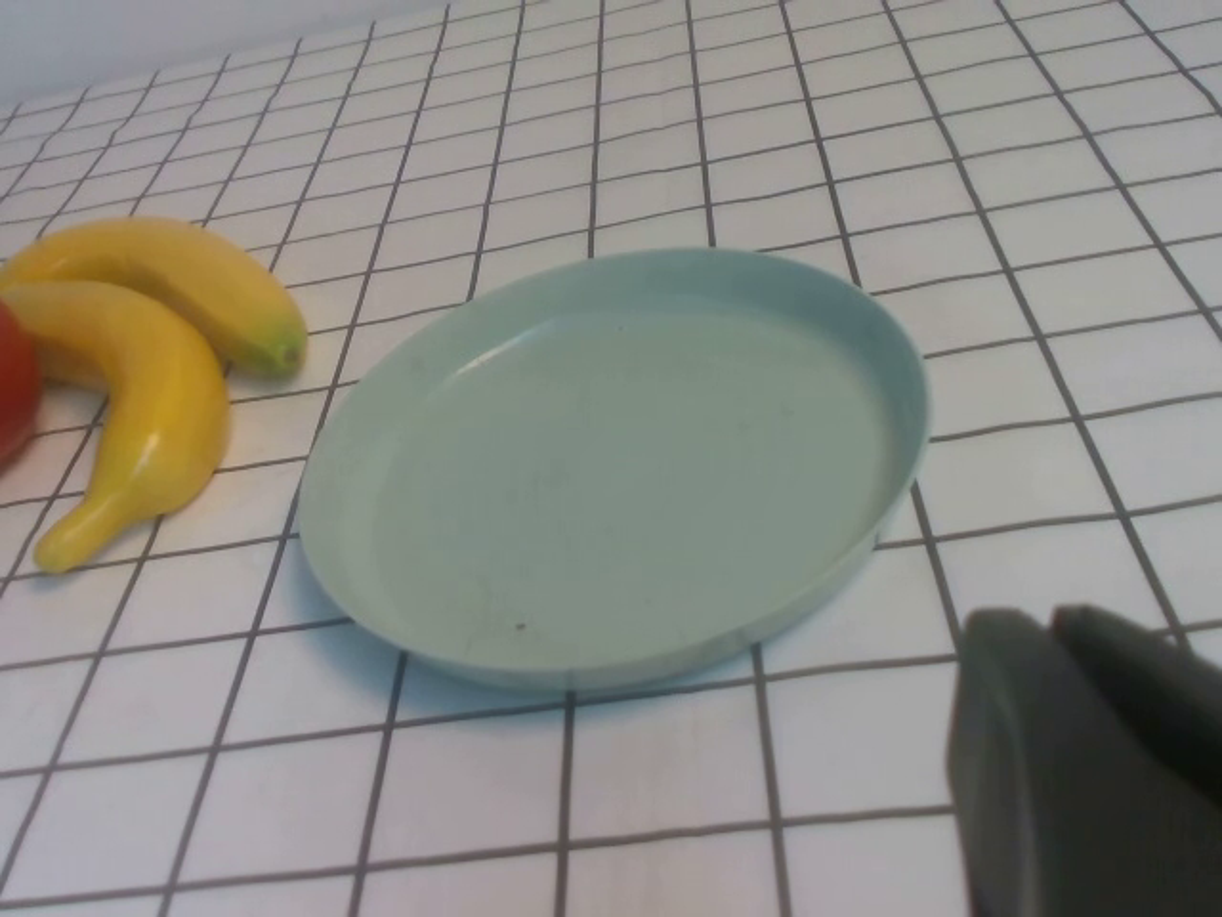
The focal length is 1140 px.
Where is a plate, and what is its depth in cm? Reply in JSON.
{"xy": [625, 463], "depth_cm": 34.2}
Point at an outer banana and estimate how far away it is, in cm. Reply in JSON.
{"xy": [107, 335], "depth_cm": 40.5}
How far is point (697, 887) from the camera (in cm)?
24.0
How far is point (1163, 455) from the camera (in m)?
0.304
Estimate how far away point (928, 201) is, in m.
0.423
